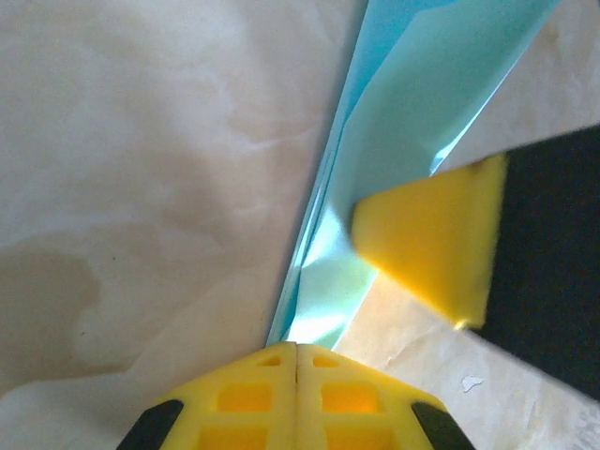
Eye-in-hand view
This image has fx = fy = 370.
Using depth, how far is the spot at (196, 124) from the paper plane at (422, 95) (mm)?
approximately 73 millimetres
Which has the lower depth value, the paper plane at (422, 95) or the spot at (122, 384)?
the spot at (122, 384)
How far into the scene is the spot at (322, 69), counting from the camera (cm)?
approximately 9.2 centimetres
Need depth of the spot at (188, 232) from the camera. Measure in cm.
approximately 7.7 centimetres
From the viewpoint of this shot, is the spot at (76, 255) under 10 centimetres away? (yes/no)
yes
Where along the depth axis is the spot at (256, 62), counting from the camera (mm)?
approximately 82 millimetres
